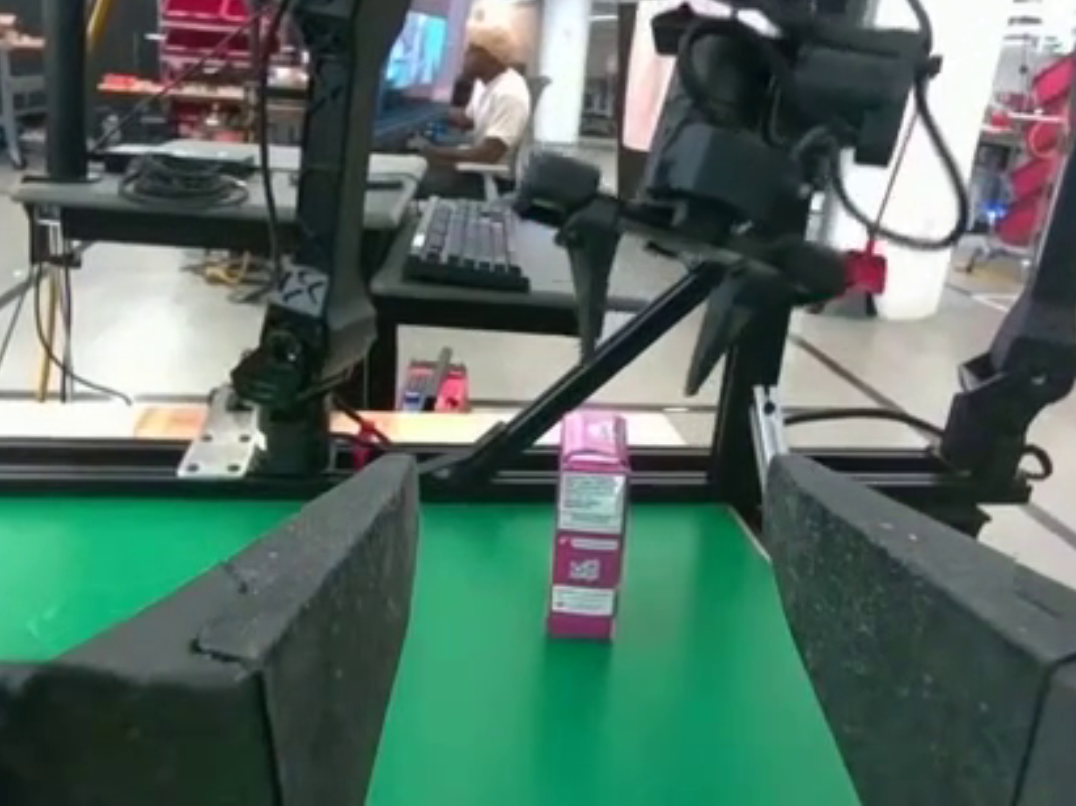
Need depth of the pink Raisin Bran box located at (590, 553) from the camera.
It's 50.2 cm away.
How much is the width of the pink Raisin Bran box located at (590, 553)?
Around 4.0 cm across.
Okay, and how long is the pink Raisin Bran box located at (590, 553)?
It's about 13.8 cm long.
